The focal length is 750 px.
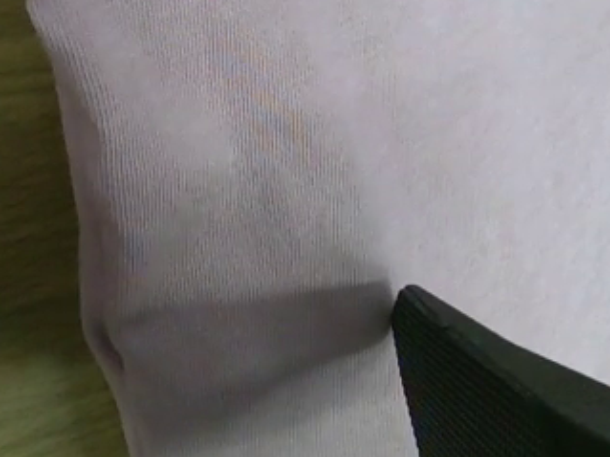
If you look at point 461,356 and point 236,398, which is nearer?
point 461,356

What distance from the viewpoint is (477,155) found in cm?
16.8

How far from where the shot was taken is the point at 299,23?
0.138 m

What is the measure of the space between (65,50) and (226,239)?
43 mm

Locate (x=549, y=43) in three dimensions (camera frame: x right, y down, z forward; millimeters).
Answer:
(56, -43, 178)

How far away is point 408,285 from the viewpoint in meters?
0.150

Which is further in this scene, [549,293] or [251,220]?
[549,293]

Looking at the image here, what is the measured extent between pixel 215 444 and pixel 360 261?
0.046 metres

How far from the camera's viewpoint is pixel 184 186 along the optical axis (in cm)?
12.8

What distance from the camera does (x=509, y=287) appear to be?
0.593 ft

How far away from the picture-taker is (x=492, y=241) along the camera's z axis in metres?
0.175

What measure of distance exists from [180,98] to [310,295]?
46 millimetres

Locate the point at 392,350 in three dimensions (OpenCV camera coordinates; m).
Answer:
(0.018, 0.026, 0.161)

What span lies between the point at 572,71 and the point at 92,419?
0.138 metres

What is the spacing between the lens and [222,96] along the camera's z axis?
0.130 meters

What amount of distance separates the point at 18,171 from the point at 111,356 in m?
0.041

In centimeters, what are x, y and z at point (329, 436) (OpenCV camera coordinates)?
(0.5, 4.4, 16.0)

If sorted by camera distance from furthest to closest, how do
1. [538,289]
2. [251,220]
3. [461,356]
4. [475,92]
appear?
[538,289], [475,92], [251,220], [461,356]

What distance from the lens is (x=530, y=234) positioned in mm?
183

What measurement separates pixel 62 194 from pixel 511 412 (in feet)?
0.315

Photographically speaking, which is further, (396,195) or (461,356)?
(396,195)

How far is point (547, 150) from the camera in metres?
0.182

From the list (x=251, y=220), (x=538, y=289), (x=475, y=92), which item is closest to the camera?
(x=251, y=220)
